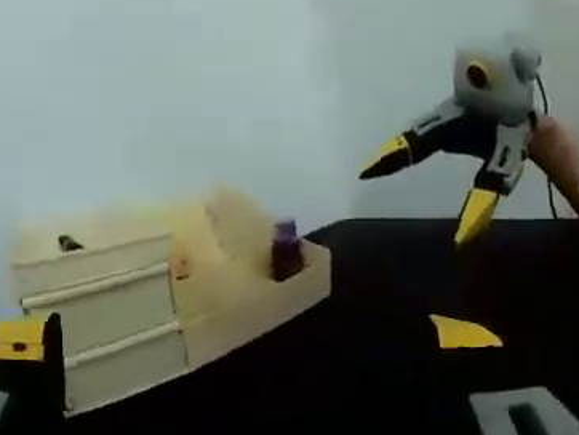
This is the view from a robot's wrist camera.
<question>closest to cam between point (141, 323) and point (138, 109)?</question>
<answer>point (141, 323)</answer>
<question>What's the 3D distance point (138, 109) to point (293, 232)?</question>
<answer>approx. 28.2 cm</answer>
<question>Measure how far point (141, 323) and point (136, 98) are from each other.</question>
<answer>approx. 33.1 cm</answer>
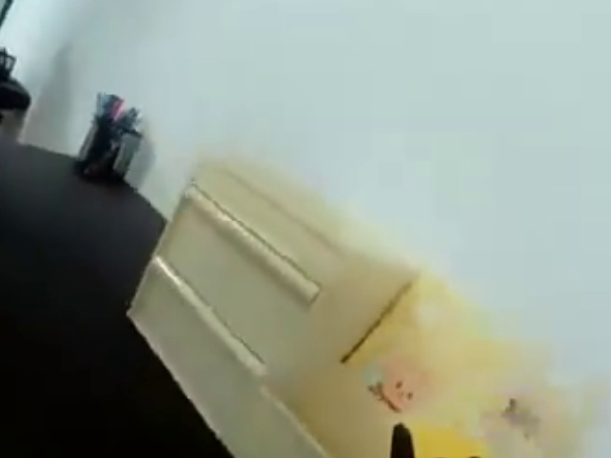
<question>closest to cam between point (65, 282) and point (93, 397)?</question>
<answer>point (93, 397)</answer>
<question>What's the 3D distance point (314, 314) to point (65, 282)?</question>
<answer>approx. 20.9 cm</answer>
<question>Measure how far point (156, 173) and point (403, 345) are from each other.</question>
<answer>approx. 49.0 cm</answer>
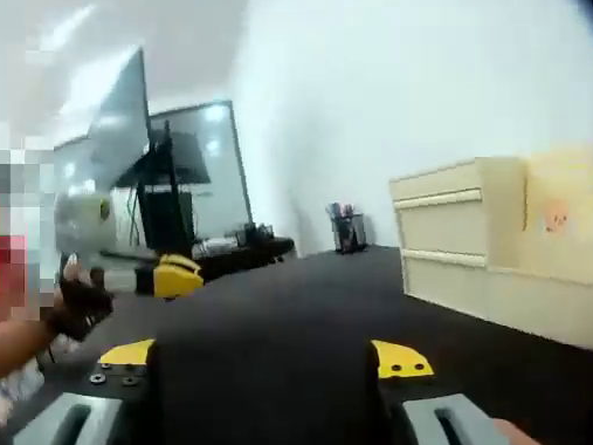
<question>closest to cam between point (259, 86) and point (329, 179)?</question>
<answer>point (329, 179)</answer>
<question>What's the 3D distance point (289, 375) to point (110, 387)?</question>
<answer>approx. 15.3 cm</answer>
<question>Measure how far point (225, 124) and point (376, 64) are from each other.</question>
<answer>approx. 232.2 cm</answer>
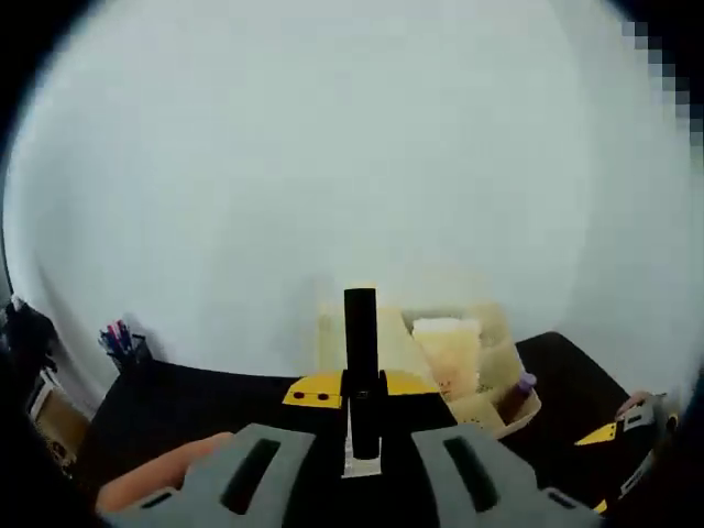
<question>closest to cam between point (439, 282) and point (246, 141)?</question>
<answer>point (246, 141)</answer>
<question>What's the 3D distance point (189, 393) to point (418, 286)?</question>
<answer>approx. 45.9 cm</answer>
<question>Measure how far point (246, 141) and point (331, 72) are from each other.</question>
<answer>approx. 14.5 cm</answer>
